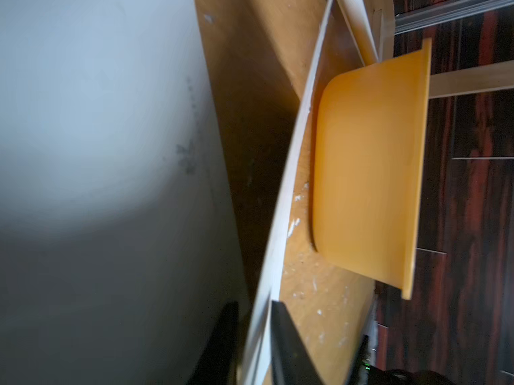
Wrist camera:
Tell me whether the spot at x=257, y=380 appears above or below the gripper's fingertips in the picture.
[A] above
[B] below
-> B
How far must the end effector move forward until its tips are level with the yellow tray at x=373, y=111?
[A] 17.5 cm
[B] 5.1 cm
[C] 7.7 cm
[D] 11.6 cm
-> C
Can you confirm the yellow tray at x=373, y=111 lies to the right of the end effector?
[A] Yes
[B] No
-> A
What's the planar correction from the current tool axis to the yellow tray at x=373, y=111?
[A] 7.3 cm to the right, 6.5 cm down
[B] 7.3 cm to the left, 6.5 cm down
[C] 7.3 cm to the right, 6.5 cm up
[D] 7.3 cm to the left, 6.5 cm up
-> C
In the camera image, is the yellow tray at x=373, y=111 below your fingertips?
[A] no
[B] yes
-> A
